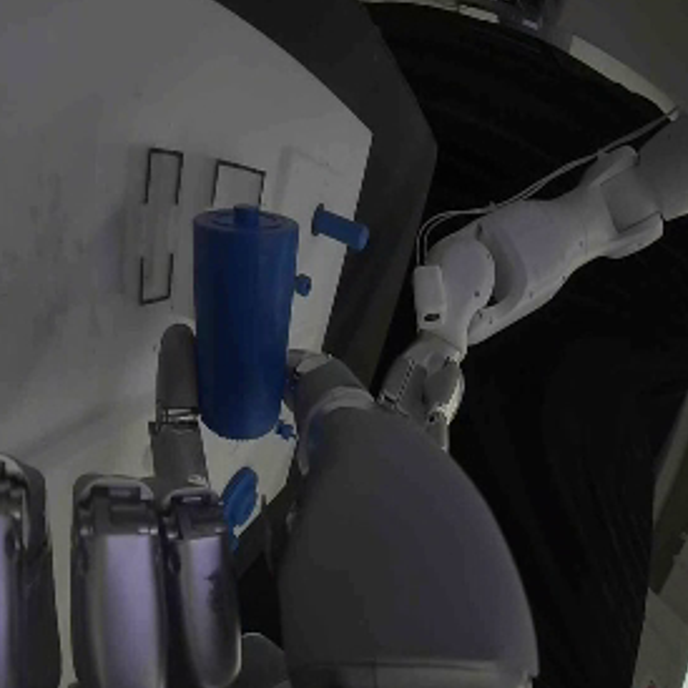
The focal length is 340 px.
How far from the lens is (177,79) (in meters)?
0.130

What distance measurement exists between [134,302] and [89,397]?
4.5cm

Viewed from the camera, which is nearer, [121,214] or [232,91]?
[121,214]

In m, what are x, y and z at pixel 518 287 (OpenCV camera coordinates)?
(0.237, -0.068, 0.447)

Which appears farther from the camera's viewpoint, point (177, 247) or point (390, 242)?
point (390, 242)

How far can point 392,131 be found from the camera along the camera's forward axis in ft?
1.333

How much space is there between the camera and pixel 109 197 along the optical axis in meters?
0.116

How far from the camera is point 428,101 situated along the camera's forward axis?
1.192 metres

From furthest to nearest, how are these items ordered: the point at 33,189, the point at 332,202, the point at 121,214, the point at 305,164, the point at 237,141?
the point at 332,202 > the point at 305,164 > the point at 237,141 > the point at 121,214 > the point at 33,189

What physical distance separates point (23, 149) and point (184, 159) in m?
0.068

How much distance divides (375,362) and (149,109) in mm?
641

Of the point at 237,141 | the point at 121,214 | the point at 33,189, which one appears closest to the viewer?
the point at 33,189

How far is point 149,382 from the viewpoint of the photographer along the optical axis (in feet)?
0.546

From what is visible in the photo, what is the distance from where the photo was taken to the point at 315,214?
10.68 inches

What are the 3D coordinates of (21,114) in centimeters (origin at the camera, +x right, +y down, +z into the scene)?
(-10.0, -7.3, 7.3)

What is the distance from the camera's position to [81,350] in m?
0.120

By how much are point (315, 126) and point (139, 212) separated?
6.40 inches

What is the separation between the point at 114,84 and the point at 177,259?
0.071 metres

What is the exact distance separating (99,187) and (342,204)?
24.0 cm

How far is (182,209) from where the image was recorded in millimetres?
141

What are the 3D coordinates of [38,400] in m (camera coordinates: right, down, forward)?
(-0.128, 0.013, 0.103)

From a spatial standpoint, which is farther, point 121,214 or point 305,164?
point 305,164

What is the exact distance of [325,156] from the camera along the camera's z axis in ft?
0.894
